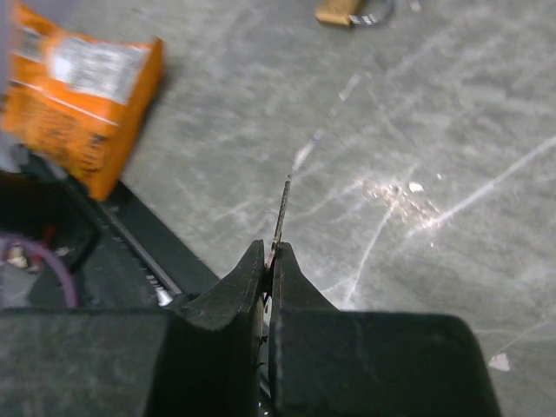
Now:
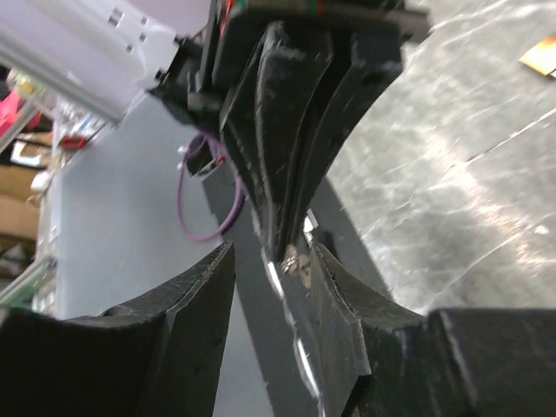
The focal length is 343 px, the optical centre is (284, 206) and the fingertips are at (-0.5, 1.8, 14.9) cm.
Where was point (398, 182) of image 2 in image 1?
[245, 199]
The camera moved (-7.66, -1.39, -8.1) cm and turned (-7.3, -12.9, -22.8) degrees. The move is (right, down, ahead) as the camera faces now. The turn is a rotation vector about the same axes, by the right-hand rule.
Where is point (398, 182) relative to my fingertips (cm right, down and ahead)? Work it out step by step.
Same point in image 1: (245, 199)
Lens distortion: small
Corrected for the turn = (245, 199) rotated by (7.3, 12.9, 22.8) degrees = (335, 156)
Parallax in x = 335 − 398 = -63 px
Pixels from centre = 335 − 284 = 51 px
Depth = (focal length × move right − pixels from centre × move ahead) ÷ parallax = (343 × (-7.66) − 51 × (-8.1)) ÷ (-63) = (-2627.38 − (-413.1)) ÷ (-63) = -2214.28 ÷ (-63) = 35.1 cm
Right of the camera = (x − centre x) × depth ÷ focal length = (398 − 284) × 35.1 ÷ 343 = 11.7 cm
Down from the camera = (y − centre y) × depth ÷ focal length = (182 − 206) × 35.1 ÷ 343 = -2.5 cm
From the fingertips = (right, down, depth) − fingertips = (11.7, -2.5, 35.1) − (-0.5, 1.8, 14.9) = (12.2, -4.3, 20.2) cm
Is that point where the fingertips would close? no
